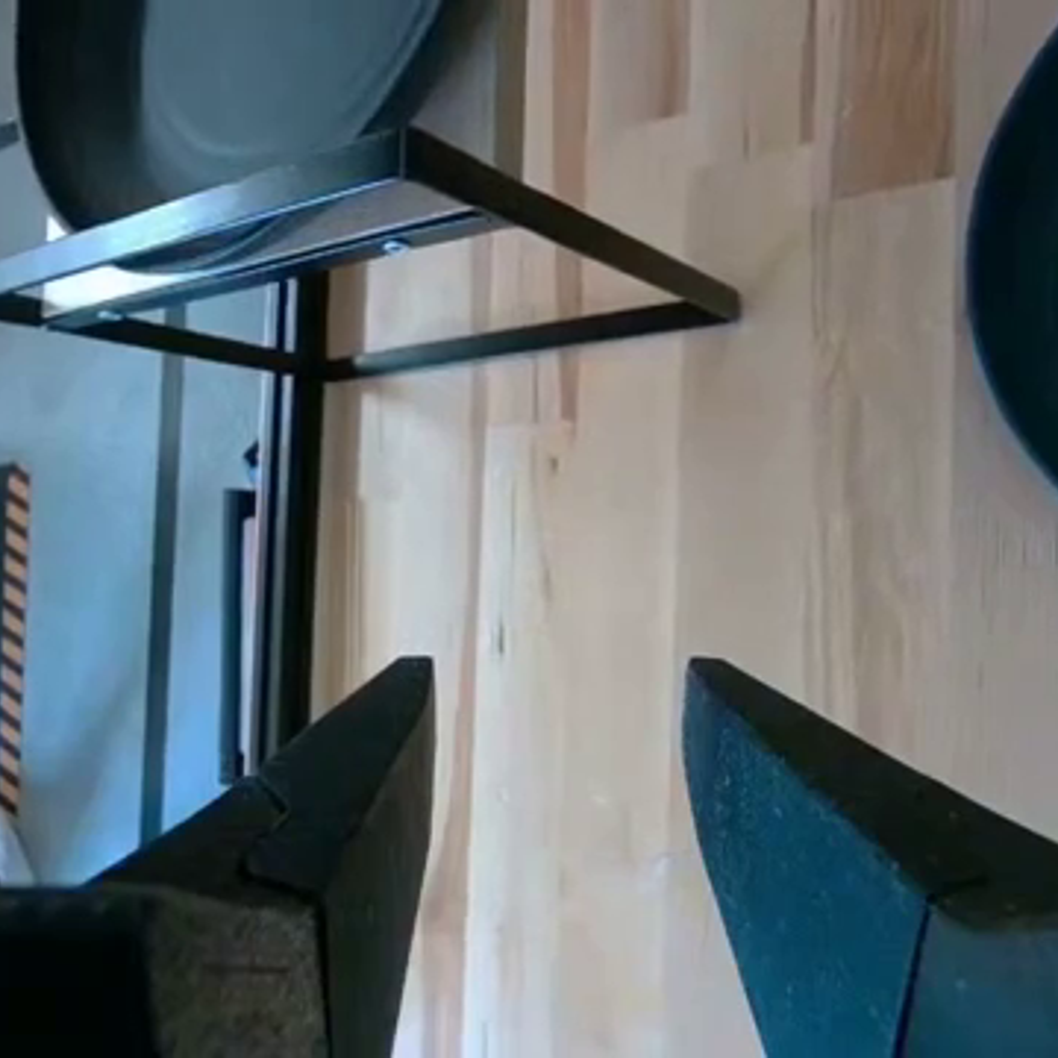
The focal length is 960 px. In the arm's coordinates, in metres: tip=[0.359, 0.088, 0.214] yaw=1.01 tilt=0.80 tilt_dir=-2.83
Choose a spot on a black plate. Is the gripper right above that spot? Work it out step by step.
Black plate: pixel (189, 92)
Where the gripper would land: (985, 677)
Offset right in the picture: about -0.173 m
Offset up in the picture: about 0.175 m
Picture right, in the arm's axes = (cos(yaw), sin(yaw)) = (cos(1.01), sin(1.01)) = (0.532, 0.847)
Picture up, in the arm's axes = (-sin(yaw), cos(yaw)) = (-0.847, 0.532)
Move = offset right * picture right + offset up * picture up = -0.173 * (0.532, 0.847) + 0.175 * (-0.847, 0.532) = (-0.240, -0.053) m
Goal = tip + move = (0.359, 0.088) + (-0.240, -0.053) = (0.119, 0.035) m
Length of the move = sqrt((-0.240)^2 + (-0.053)^2) = 0.246 m
Lined up (within 0.02 m)? 0.246 >= 0.02, so no
